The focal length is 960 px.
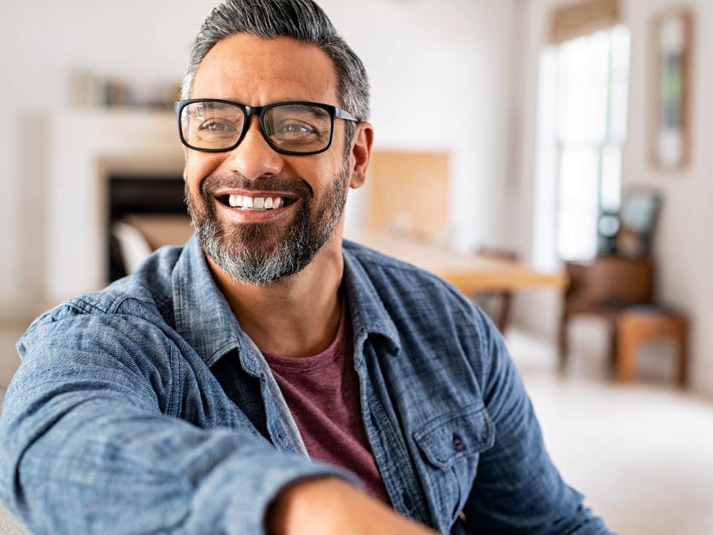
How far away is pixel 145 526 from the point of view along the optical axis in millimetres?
704

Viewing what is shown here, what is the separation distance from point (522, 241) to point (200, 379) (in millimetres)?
7001

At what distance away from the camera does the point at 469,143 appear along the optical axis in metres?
8.27

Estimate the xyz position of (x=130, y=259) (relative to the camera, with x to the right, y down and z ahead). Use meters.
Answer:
(-0.91, -0.03, 3.90)

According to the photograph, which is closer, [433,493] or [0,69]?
[433,493]

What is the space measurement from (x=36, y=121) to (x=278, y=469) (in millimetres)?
7365

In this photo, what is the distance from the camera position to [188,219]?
5629 millimetres

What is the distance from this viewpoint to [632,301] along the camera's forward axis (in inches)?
236

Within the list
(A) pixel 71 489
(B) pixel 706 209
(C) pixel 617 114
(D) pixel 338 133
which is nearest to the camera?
(A) pixel 71 489

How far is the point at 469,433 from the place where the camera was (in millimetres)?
1315

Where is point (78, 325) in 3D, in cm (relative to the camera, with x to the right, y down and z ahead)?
(-30, 6, 102)

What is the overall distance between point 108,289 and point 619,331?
491cm

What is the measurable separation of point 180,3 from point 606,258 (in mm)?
3953

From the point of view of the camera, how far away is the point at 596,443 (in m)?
4.46

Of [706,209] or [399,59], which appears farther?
[399,59]

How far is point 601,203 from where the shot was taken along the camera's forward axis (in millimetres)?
6972

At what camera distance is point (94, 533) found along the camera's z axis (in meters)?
0.73

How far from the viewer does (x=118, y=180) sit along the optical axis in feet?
25.5

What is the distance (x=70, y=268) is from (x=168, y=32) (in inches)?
79.7

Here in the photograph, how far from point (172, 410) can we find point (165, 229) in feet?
6.72

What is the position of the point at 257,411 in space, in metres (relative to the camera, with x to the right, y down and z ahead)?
(-0.12, 0.17, 1.16)

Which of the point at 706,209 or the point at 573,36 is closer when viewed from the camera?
the point at 706,209

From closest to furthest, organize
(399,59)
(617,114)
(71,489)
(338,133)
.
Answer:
(71,489), (338,133), (617,114), (399,59)
